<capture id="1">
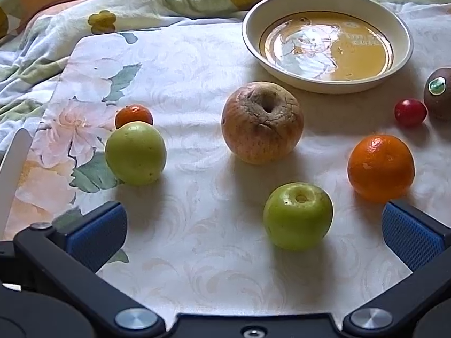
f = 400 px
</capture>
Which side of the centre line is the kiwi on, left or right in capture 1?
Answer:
right
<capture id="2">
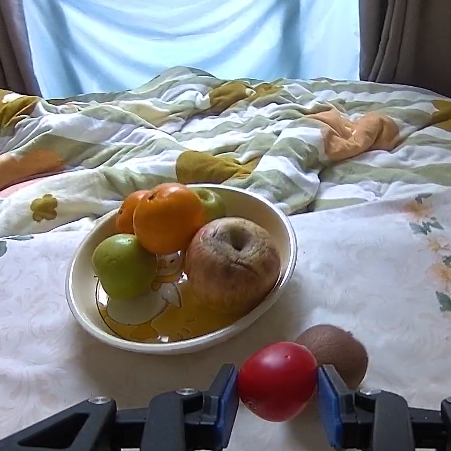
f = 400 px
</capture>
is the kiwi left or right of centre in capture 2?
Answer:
right
